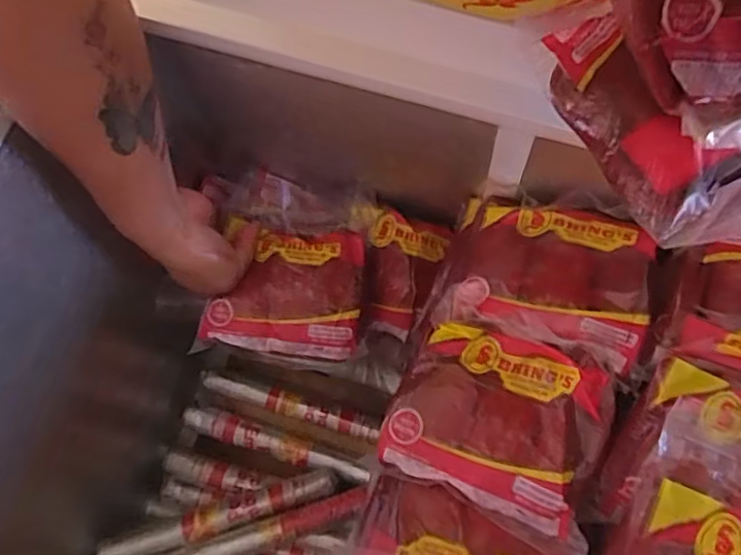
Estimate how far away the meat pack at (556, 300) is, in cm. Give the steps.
Endpoints: (445, 259), (649, 320)
Physical size ≈ 13.9 cm
Size in the image = √((649 - 445)² + (320 - 259)²) = 213 px
Focal length ≈ 600 px
Depth = focal length × physical size / size in the image = 600 × 13.9 / 213 = 39.2 cm
